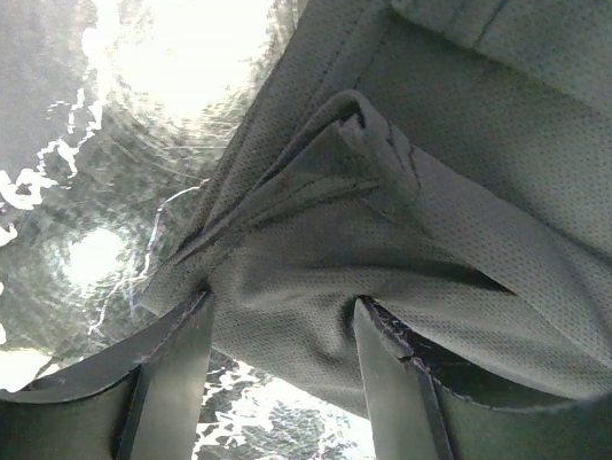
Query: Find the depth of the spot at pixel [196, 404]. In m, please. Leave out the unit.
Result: 0.126
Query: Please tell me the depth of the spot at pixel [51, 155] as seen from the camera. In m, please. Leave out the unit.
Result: 0.137
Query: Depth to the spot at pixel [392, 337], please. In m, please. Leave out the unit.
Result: 0.107
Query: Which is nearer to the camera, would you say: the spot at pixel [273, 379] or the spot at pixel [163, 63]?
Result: spot at pixel [163, 63]
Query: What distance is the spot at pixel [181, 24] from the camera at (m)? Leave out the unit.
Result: 0.107
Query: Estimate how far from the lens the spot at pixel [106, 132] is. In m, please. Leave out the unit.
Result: 0.129
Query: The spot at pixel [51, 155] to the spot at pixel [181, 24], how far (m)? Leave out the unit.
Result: 0.064
